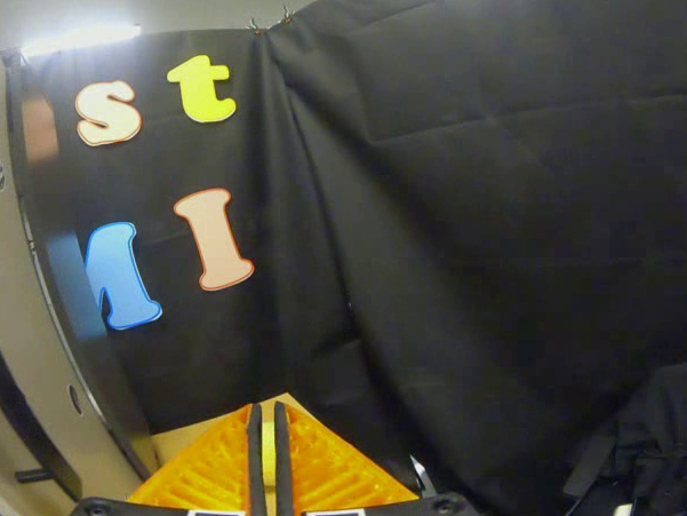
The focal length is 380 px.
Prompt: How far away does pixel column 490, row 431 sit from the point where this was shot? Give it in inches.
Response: 32.9

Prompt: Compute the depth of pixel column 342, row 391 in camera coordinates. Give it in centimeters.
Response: 107.6

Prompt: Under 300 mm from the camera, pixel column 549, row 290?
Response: nope

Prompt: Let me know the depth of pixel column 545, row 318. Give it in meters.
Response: 0.742

